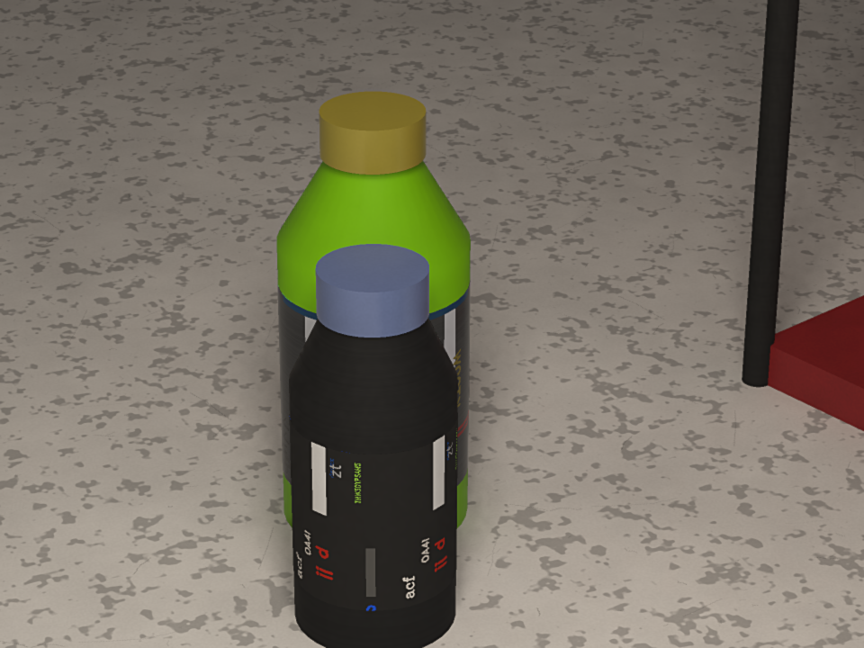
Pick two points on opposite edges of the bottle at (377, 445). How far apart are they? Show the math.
Physical size ≈ 4.5 cm
Edges: (290, 445), (457, 445)
Apparent size = 457 - 290 = 167 px
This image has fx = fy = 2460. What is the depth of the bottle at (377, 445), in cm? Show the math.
Depth = focal length · physical size / apparent size = 2460 · 4.5 / 167 = 66.3 cm
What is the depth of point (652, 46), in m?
1.107
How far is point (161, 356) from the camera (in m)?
0.834
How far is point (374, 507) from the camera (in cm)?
65.3
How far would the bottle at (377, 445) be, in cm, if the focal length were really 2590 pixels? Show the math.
Depth = focal length · physical size / apparent size = 2590 · 4.5 / 167 = 69.8 cm
